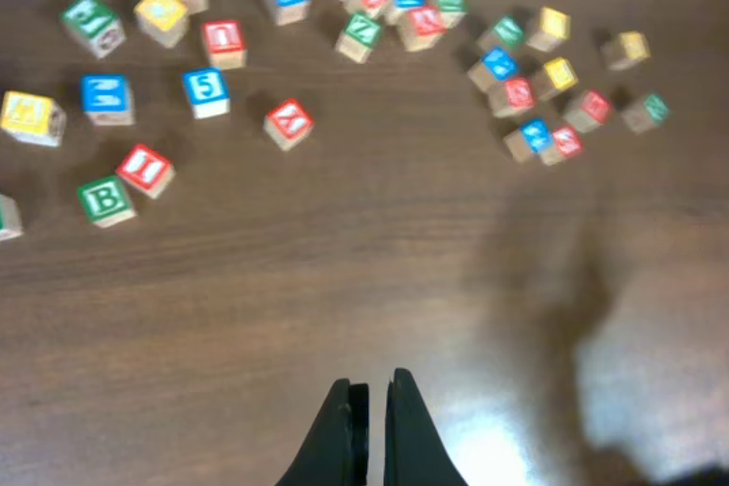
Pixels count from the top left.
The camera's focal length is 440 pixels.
> How broad is the wooden cube near (289,124)? Tell me briefly.
3.7 cm or so.
> From where this photo was taken, how far away is the wooden cube near (289,124)? Tell me briefly.
39.9 cm or so.
